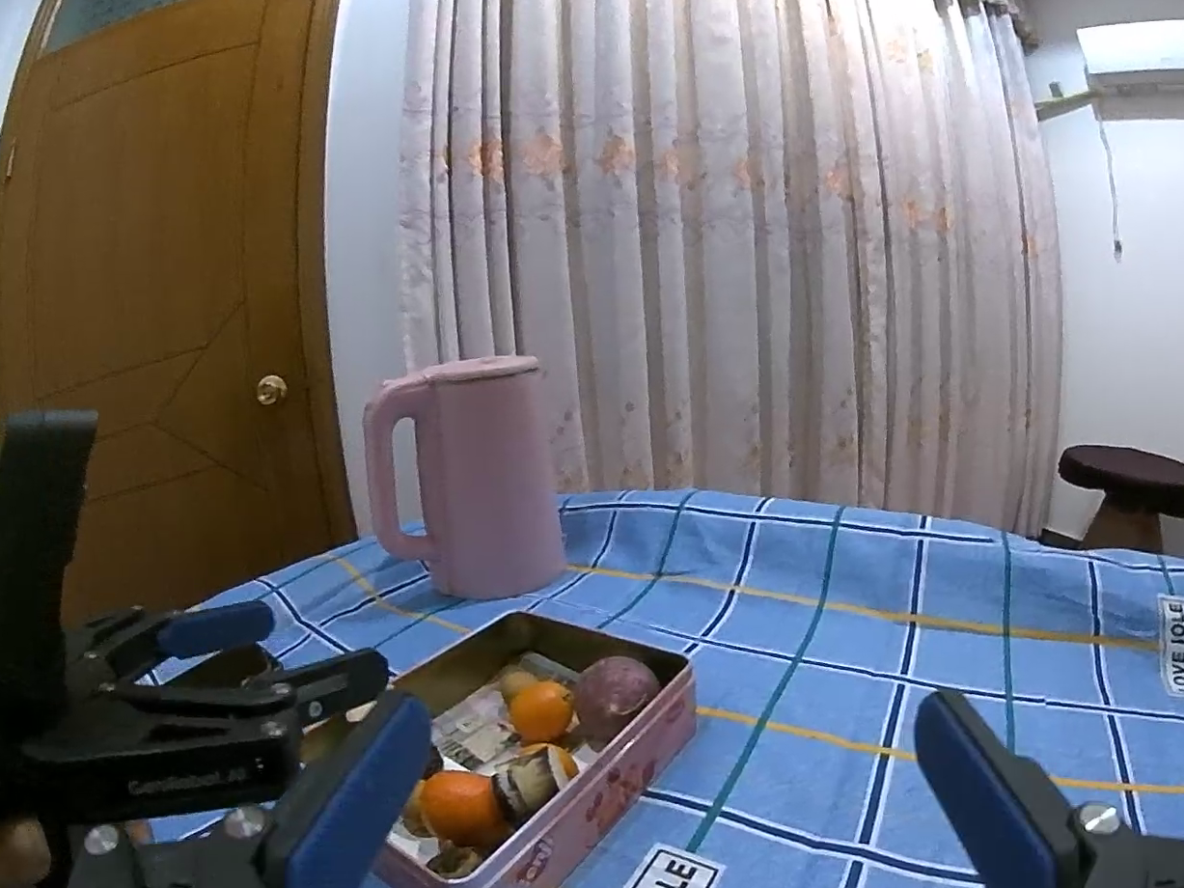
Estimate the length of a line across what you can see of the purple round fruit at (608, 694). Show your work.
Actual size ≈ 5.0 cm
Edges: (579, 724), (640, 662)
Size in pixels = sqrt((640 - 579)^2 + (724 - 662)^2) = 87 px
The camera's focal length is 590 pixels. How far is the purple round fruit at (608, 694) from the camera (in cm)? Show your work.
Depth = focal length * actual size / size in pixels = 590 * 5.0 / 87 = 33.9 cm
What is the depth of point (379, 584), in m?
0.542
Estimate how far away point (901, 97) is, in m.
1.386
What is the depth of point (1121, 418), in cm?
196.2
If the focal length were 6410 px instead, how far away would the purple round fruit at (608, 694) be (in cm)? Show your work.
Depth = focal length * actual size / size in pixels = 6410 * 5.0 / 87 = 368.4 cm
